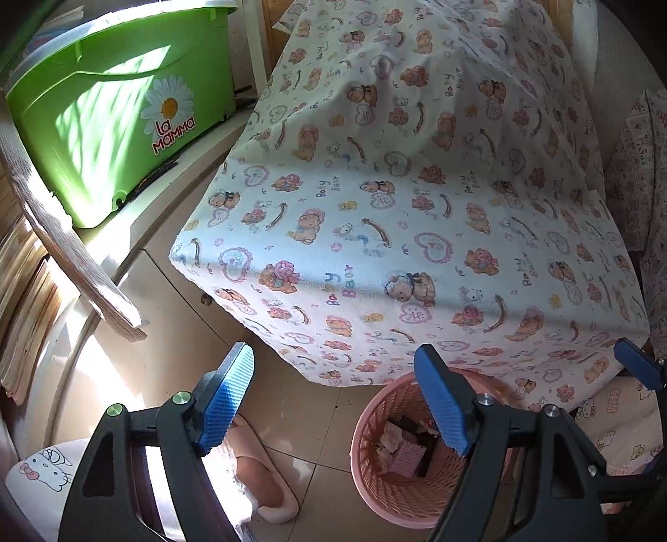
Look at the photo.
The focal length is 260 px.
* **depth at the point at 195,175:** 32.0 centimeters
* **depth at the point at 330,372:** 42.1 centimeters
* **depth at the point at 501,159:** 24.6 centimeters
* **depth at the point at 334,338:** 27.0 centimeters
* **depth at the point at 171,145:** 30.7 centimeters
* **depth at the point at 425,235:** 21.1 centimeters
